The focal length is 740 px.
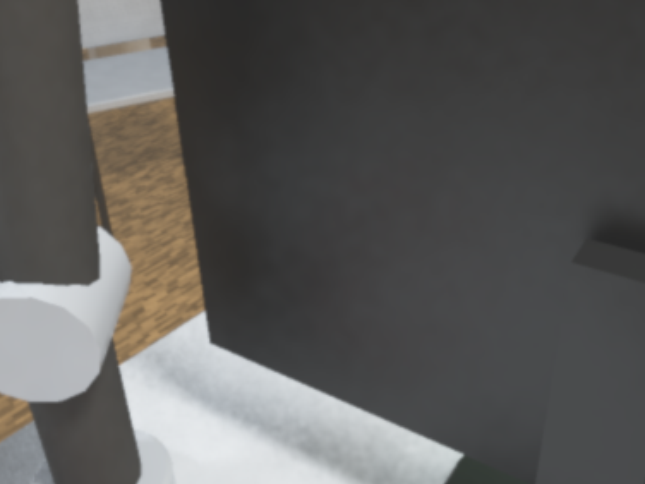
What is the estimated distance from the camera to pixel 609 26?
319 millimetres

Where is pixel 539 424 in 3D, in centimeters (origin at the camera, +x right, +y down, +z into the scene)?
(13.1, 11.0, 45.0)

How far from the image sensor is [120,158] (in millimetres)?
2871

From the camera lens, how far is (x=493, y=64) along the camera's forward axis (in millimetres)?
357

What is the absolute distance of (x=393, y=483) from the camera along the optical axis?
1.954 feet

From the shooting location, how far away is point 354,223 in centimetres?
45.7

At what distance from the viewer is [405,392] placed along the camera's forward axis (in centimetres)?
50.2

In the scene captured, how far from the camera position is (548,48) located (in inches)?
13.32

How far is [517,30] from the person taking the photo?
0.34 m

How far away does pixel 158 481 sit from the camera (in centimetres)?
56.2

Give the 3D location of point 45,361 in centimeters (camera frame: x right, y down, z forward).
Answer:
(-16.6, 7.1, 44.9)

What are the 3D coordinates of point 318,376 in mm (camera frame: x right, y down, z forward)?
(-3, 99, 548)
